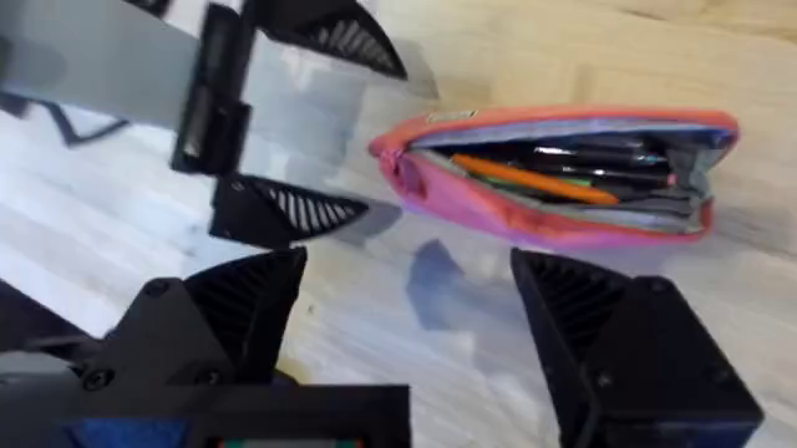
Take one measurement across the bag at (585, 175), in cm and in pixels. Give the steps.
True size ≈ 20.0 cm
Edges: (384, 175), (706, 175)
Size in the image = 706 − 384 = 322 px
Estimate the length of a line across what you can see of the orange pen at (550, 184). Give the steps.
True size ≈ 11.1 cm
Edges: (451, 158), (618, 202)
Size in the image = √((618 − 451)² + (202 − 158)²) = 173 px
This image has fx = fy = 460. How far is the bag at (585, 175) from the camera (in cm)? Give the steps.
Depth = focal length × true size ÷ size in the image = 460 × 20.0 ÷ 322 = 28.6 cm
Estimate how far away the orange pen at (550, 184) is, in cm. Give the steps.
Depth = focal length × true size ÷ size in the image = 460 × 11.1 ÷ 173 = 29.5 cm
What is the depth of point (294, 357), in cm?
41.4
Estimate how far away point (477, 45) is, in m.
0.37
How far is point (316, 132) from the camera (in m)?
0.41
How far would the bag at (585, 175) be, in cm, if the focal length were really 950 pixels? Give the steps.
Depth = focal length × true size ÷ size in the image = 950 × 20.0 ÷ 322 = 59.0 cm
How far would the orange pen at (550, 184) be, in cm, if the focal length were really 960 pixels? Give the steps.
Depth = focal length × true size ÷ size in the image = 960 × 11.1 ÷ 173 = 61.6 cm
